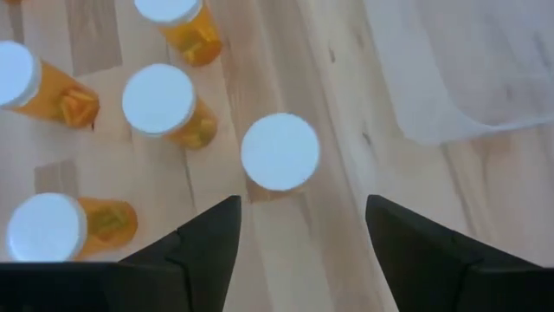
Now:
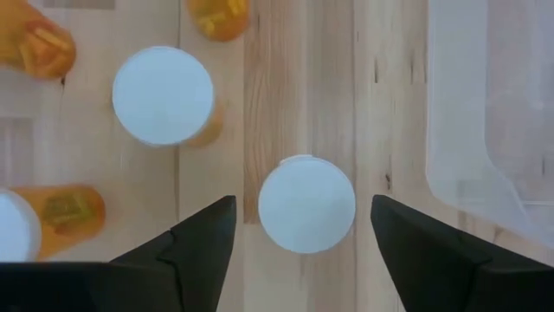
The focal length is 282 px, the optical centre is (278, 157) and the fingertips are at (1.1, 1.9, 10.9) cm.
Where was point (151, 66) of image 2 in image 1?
[147, 79]
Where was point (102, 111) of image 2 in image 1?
[123, 140]
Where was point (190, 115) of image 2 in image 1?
[176, 106]
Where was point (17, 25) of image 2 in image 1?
[55, 92]
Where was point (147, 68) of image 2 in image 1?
[145, 81]
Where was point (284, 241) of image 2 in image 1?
[269, 181]
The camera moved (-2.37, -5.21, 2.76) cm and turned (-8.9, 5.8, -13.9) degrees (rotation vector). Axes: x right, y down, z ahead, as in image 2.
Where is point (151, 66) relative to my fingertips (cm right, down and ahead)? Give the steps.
Match in image 1: (147, 79)
Lens distortion: small
With the camera's turn undone = (147, 79) rotated by (8.9, -5.8, 13.9) degrees = (132, -14)
Shift in y = -14 - 66 = -80 px
Pixels from centre = -14 - 157 = -171 px
Depth = (focal length * move down - pixels from centre * move ahead) / shift = (282 * (-5.21) - (-171) * 2.76) / (-80) = (-1469.22 - (-471.96)) / (-80) = -997.26 / (-80) = 12.5 cm
Right of the camera = (x - centre x) * depth / focal length = (151 - 278) * 12.5 / 282 = -5.6 cm
Down from the camera = (y - centre y) * depth / focal length = (66 - 157) * 12.5 / 282 = -4.0 cm
From the fingertips = (right, down, depth) - fingertips = (-5.6, -4.0, 12.5) - (1.1, 1.9, 10.9) = (-6.7, -5.9, 1.6) cm
If I closed now, would that point be between the fingertips? no
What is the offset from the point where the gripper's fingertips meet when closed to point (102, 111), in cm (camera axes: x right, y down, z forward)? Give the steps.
Match in image 1: (123, 140)
Lens distortion: small
With the camera's turn undone = (123, 140) rotated by (8.9, -5.8, 13.9) degrees = (93, 48)
Shift in y = 48 - 111 = -63 px
Pixels from centre = 48 - 157 = -109 px
Depth = (focal length * move down - pixels from centre * move ahead) / shift = (282 * (-5.21) - (-109) * 2.76) / (-63) = (-1469.22 - (-300.84)) / (-63) = -1168.38 / (-63) = 18.5 cm
Right of the camera = (x - centre x) * depth / focal length = (102 - 278) * 18.5 / 282 = -11.5 cm
Down from the camera = (y - centre y) * depth / focal length = (111 - 157) * 18.5 / 282 = -3.0 cm
From the fingertips = (right, down, depth) - fingertips = (-11.5, -3.0, 18.5) - (1.1, 1.9, 10.9) = (-12.6, -4.9, 7.6) cm
If I closed now, would that point be between the fingertips? no
